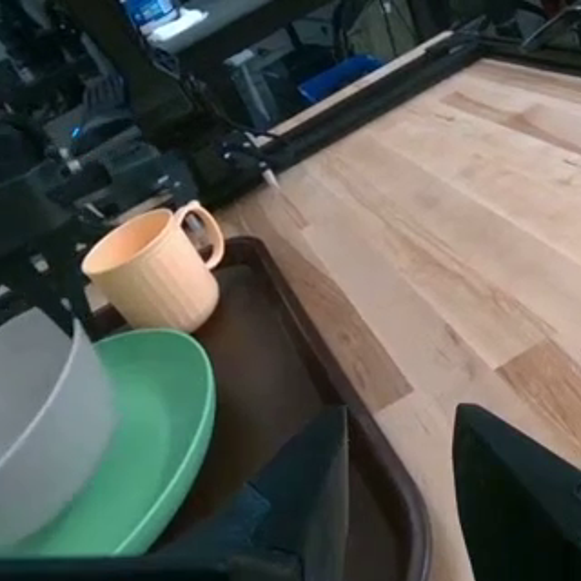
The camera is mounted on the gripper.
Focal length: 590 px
the cup near (146, 269) offset left or right	left by 16.4 centimetres
the brown tray near (280, 374) separation from fingertips	31.8 centimetres
tool tip to the cup near (146, 269) along axis	35.5 centimetres
